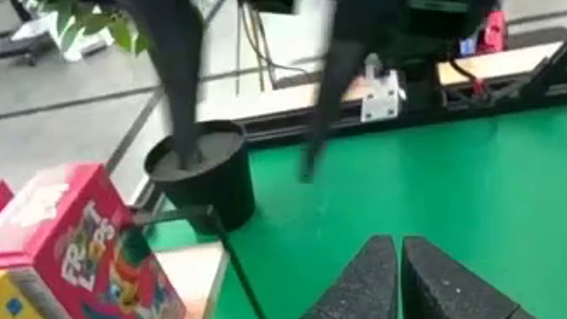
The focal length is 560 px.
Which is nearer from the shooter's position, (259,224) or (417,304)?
(417,304)

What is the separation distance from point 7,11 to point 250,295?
4.877 meters

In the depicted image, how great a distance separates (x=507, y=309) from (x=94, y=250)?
0.842ft

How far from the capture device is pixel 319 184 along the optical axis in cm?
70.0

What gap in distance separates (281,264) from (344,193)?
4.92 inches

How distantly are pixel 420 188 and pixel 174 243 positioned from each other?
0.976ft

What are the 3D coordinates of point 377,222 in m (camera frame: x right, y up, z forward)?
(0.104, -0.070, 0.611)

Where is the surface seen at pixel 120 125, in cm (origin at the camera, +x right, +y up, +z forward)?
(-83.6, 17.5, 302.9)

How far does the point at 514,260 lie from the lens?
0.510 meters

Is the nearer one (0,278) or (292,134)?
(0,278)

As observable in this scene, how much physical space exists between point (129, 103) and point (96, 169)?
3.064m

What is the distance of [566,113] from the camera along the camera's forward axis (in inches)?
26.64

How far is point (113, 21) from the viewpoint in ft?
1.900

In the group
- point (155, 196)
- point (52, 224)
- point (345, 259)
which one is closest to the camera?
point (52, 224)

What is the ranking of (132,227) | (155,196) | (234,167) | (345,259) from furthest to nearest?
(155,196)
(234,167)
(345,259)
(132,227)

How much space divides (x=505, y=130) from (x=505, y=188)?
0.118 meters

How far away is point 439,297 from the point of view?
2.99 inches

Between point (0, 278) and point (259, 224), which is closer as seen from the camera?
point (0, 278)

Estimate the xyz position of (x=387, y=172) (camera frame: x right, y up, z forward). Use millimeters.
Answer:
(129, -16, 682)

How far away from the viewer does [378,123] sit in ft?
2.496

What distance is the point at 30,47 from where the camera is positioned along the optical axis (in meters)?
4.409

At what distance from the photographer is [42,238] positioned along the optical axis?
265 millimetres

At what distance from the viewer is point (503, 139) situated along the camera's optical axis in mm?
669
